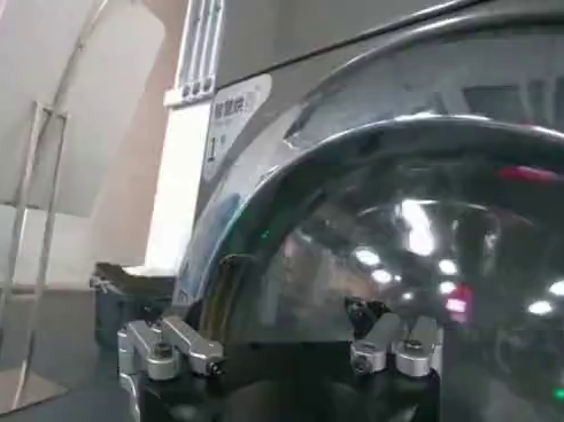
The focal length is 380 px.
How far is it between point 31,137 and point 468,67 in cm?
135.4

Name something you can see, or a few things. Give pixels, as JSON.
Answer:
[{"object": "sign stand", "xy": [25, 231]}]

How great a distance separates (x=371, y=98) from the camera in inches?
14.05

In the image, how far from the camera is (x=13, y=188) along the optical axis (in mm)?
1230

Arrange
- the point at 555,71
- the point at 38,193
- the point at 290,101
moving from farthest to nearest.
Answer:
the point at 38,193
the point at 290,101
the point at 555,71

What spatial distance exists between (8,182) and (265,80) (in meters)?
1.171

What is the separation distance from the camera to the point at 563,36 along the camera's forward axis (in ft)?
0.878

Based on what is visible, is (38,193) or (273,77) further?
(38,193)

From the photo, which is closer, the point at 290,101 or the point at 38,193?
the point at 290,101

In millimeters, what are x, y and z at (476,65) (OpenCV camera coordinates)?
(150, -112, 304)

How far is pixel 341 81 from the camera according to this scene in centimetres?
38.2

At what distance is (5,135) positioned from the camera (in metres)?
1.171

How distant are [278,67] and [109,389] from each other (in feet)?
4.874

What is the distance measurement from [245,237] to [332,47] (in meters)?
0.222

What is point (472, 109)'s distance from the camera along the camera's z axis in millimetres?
300

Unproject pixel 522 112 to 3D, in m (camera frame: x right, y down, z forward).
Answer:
(0.170, -0.070, 0.280)

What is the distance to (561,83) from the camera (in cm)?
26.7

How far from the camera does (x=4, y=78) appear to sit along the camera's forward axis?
3.686 ft
